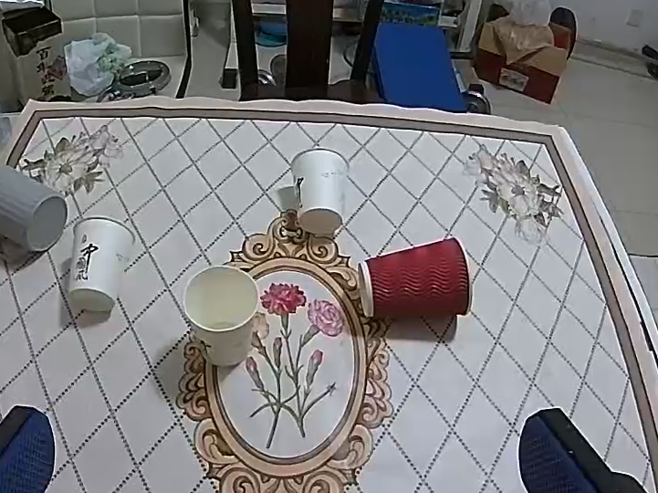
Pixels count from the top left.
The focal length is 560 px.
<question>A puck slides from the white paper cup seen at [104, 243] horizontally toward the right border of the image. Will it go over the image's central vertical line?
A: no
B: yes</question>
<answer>B</answer>
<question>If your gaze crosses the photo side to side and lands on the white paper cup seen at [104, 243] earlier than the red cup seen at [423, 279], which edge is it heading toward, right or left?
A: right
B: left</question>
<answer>A</answer>
